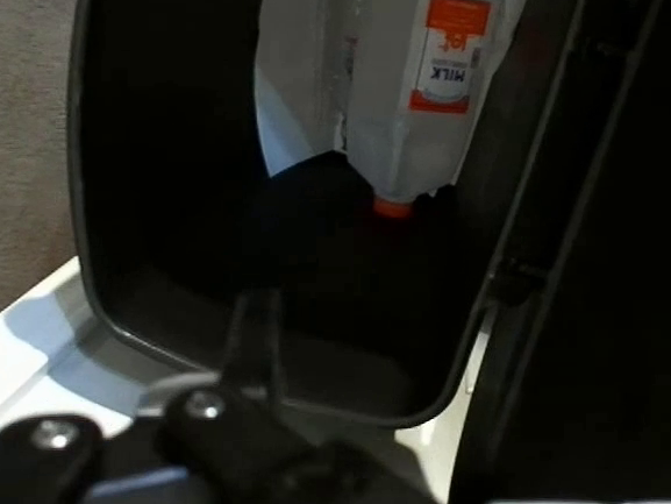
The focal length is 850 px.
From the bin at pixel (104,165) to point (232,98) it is 0.238 m.
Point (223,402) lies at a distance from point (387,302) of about 0.562 m.
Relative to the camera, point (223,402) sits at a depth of 0.117 m.
